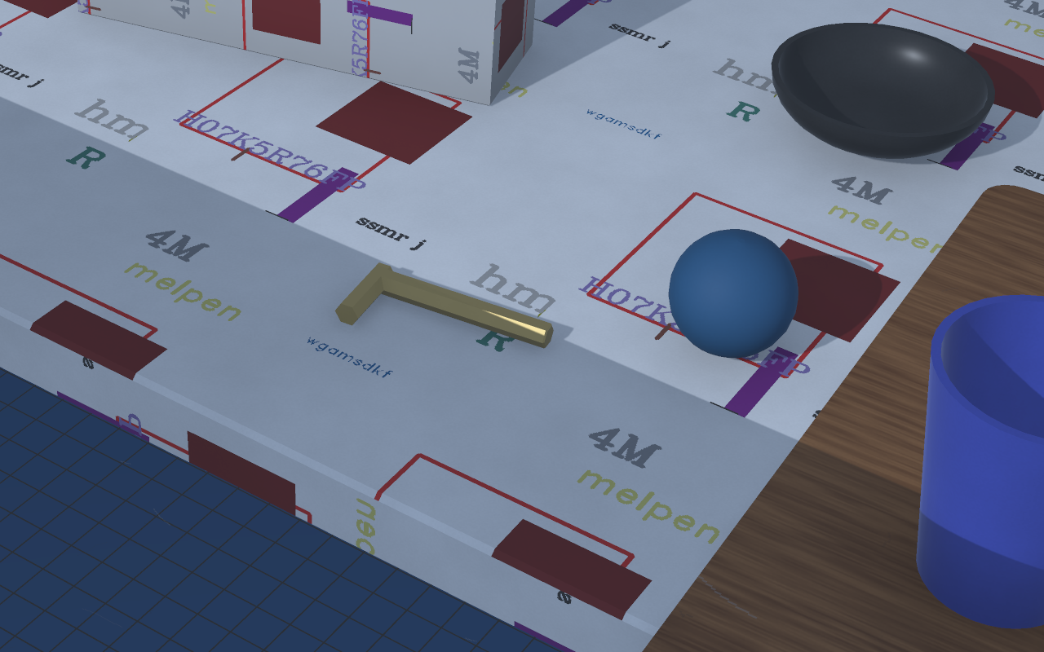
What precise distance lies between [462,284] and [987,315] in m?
0.210

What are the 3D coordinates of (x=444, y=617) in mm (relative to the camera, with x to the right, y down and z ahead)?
(-56, 213, 1415)

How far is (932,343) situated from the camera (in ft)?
1.875

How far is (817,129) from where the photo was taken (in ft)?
2.588

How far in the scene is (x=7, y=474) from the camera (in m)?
1.507

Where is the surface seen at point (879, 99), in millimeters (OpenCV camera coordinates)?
(155, -98, 838)

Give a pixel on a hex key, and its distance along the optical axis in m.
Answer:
[442, 306], 0.701 m

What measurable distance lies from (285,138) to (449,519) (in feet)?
0.764

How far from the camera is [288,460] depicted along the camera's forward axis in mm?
643

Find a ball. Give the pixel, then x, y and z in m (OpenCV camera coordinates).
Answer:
[733,293], at (0.073, -0.011, 0.664)

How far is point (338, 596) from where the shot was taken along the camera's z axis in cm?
142.5

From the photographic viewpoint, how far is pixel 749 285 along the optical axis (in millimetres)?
665

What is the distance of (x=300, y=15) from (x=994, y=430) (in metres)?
0.397

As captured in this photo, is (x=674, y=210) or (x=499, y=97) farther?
(x=499, y=97)

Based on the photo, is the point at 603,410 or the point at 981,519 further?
the point at 603,410

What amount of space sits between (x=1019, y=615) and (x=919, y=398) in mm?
112

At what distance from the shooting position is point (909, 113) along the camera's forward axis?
2.722 feet

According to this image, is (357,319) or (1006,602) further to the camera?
(357,319)

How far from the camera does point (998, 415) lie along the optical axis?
612mm
